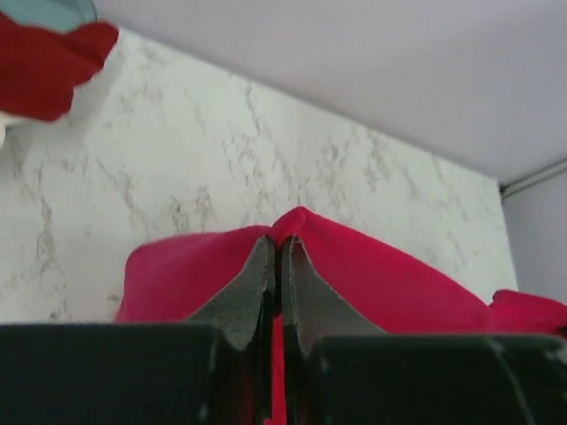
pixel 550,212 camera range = 92 centimeters
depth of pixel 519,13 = 59 centimeters
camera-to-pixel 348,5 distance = 59 centimeters
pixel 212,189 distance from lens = 62 centimeters
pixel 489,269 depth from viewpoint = 85 centimeters
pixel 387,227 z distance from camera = 76 centimeters
